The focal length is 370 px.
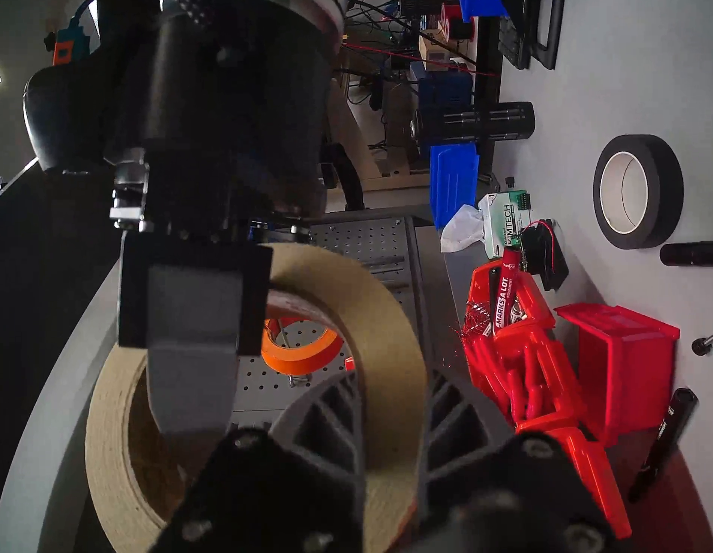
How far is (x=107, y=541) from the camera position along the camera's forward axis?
0.42 m

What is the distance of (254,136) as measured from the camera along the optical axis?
0.366ft

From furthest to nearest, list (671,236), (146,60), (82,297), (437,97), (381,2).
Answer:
(381,2) > (437,97) > (82,297) > (671,236) > (146,60)

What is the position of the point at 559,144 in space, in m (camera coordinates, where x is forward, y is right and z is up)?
(0.484, 0.292, 0.192)

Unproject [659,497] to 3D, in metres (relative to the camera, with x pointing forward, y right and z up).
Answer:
(0.295, 0.306, -0.229)

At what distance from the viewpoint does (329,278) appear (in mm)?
131

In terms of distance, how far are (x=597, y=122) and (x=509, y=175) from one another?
0.34m

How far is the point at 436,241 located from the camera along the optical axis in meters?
0.80

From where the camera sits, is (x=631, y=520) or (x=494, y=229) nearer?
(x=631, y=520)

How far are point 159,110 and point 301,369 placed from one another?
412mm

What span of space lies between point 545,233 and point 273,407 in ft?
1.61

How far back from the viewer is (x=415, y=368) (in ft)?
0.36

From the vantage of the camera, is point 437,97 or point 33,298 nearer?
point 33,298

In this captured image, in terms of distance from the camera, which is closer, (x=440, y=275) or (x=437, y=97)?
(x=440, y=275)

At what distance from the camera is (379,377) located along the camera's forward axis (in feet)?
0.36

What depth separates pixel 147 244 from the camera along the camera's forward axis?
87 millimetres

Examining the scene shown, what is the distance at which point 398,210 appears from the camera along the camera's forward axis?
0.86 metres

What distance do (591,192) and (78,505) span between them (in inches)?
37.45

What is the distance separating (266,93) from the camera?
11.3 cm

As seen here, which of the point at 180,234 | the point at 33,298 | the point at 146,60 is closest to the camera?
the point at 180,234

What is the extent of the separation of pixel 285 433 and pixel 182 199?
0.203 ft

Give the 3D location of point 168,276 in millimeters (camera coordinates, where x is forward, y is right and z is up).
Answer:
(91, -47, 0)

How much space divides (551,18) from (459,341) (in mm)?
499
